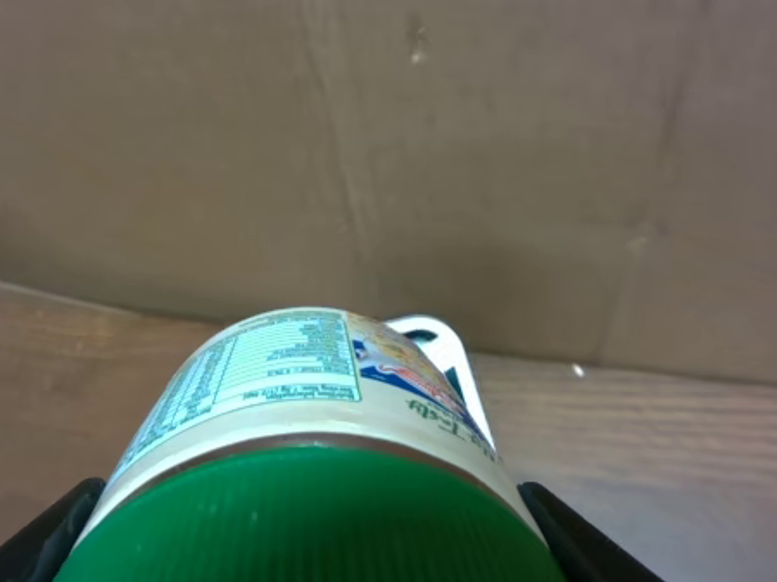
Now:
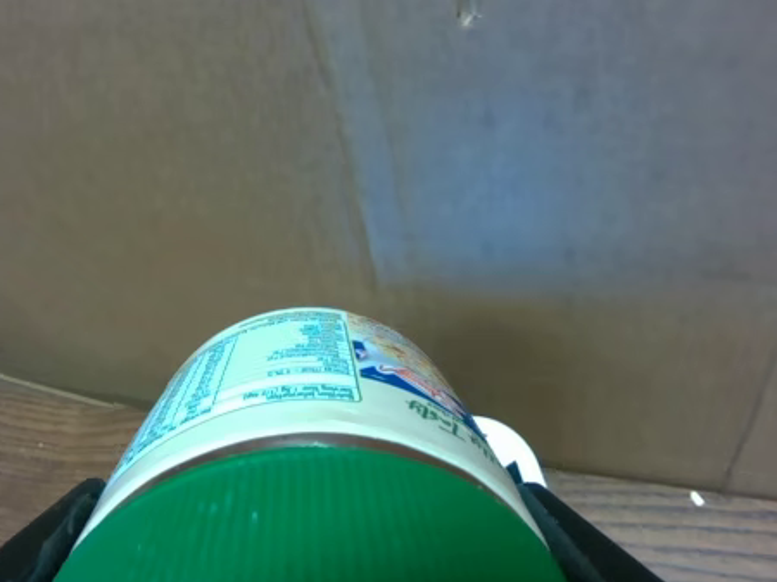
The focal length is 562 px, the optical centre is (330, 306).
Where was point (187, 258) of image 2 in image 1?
[204, 200]
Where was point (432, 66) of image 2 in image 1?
[395, 83]
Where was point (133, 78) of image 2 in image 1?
[168, 72]
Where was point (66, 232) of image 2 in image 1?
[99, 177]
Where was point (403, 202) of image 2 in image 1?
[374, 169]
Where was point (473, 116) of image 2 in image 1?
[423, 116]
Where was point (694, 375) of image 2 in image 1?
[574, 288]
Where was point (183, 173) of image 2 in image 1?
[205, 140]
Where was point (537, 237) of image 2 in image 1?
[468, 195]
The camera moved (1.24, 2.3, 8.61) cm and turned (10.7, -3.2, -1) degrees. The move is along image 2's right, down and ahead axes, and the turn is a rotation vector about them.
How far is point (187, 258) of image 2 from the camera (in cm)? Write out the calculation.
Same point in image 1: (204, 200)
Lens distortion: small
Corrected for the turn = (204, 200) rotated by (-10.7, 3.2, 1) degrees = (239, 305)
Parallax in x = 239 - 187 = 52 px
Pixels from centre = 239 - 330 = -91 px
Depth = (focal length · move right - pixels from centre · move ahead) / parallax = (562 · 1.24 - (-91) · 8.61) / 52 = (696.88 - (-783.51)) / 52 = 1480.39 / 52 = 28.5 cm
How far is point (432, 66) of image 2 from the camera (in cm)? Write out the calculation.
Same point in image 1: (395, 83)
Lens distortion: small
Corrected for the turn = (395, 83) rotated by (-10.7, 3.2, 1) degrees = (426, 197)
Parallax in y = 197 - 66 = 131 px
Pixels from centre = 197 - 306 = -109 px
Depth = (focal length · move down - pixels from centre · move ahead) / parallax = (562 · 2.3 - (-109) · 8.61) / 131 = (1292.6 - (-938.49)) / 131 = 2231.09 / 131 = 17.0 cm
